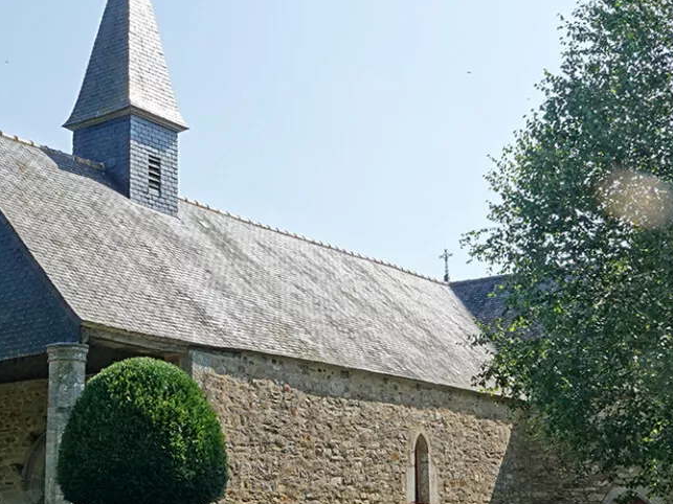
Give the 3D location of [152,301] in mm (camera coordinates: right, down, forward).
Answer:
(-2832, 768, 15063)

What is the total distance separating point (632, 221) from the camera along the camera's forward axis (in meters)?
13.5

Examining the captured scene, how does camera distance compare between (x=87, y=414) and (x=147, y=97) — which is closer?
(x=87, y=414)

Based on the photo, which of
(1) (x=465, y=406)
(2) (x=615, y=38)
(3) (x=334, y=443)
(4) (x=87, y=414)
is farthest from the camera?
(1) (x=465, y=406)

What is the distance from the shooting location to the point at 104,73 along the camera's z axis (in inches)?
801

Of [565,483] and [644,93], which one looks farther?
[565,483]

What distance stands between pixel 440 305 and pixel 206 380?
12355 mm

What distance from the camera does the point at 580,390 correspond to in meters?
13.2

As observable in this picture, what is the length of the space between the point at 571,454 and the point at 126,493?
721 cm

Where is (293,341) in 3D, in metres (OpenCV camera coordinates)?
(-0.75, 1.56, 17.09)

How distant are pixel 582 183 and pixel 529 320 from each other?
223 centimetres

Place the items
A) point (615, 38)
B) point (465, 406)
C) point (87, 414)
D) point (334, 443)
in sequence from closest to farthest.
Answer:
point (87, 414) → point (615, 38) → point (334, 443) → point (465, 406)

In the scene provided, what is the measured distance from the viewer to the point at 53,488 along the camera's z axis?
41.8ft

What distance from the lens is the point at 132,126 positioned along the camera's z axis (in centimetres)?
1935

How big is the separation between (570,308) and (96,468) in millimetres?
6700

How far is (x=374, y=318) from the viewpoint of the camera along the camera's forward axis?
21337 mm

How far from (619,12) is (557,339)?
4726 mm

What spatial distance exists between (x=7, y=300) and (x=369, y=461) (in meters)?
7.34

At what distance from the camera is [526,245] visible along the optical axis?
15.1 m

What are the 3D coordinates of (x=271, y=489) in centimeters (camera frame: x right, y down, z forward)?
(-105, 386, 1577)

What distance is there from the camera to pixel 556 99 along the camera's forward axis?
1491cm

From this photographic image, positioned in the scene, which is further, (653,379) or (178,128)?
(178,128)

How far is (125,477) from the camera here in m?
11.4
